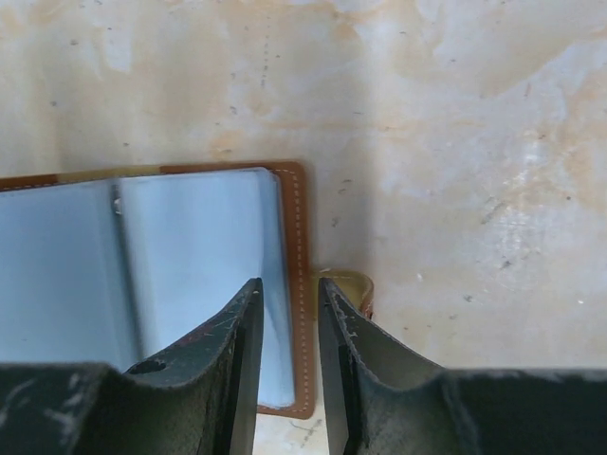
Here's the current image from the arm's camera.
Input: I want to know how far the wallet is from the camera. (in inches) Leave out the unit.
Output: 6.1
Input: The wallet — left of the gripper or not? (Y/N)
Output: Y
